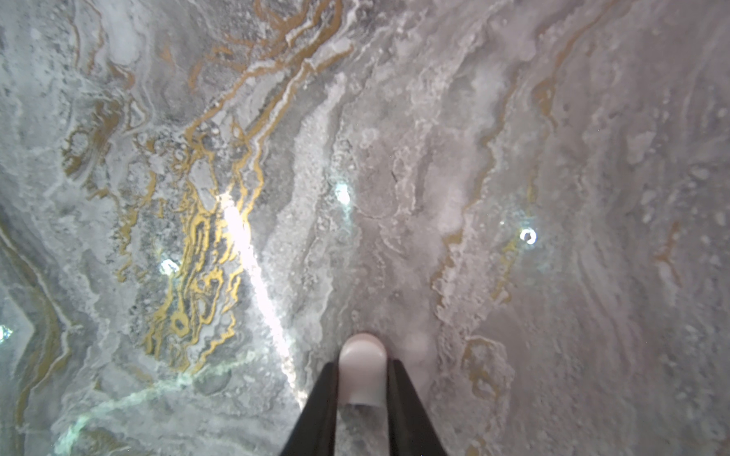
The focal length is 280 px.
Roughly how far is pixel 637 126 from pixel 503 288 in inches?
2.50

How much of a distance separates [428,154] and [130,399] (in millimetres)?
136

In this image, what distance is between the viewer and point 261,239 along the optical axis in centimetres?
9.5

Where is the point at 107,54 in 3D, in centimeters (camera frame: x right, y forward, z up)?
(-8.7, 9.0, 5.5)

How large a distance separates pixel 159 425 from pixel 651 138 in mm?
193

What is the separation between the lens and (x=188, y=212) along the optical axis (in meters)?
0.10

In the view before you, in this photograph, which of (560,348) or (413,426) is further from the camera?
(560,348)

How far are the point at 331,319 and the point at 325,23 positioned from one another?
0.302 ft

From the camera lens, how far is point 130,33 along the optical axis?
0.09 meters

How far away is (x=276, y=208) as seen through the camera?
0.09 metres

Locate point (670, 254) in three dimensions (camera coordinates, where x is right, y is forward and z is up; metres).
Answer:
(0.099, 0.092, -0.008)

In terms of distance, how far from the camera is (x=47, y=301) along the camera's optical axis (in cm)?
9.9

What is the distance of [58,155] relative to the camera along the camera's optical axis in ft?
0.31

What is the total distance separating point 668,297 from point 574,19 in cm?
9.0

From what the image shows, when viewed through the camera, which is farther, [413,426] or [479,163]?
[479,163]

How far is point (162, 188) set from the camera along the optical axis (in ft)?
0.31

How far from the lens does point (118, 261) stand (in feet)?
0.32

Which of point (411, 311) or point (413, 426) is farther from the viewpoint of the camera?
point (411, 311)

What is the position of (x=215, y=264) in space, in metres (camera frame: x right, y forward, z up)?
(-0.053, 0.096, -0.012)

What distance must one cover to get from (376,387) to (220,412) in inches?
2.33

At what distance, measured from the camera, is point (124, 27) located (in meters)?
0.09
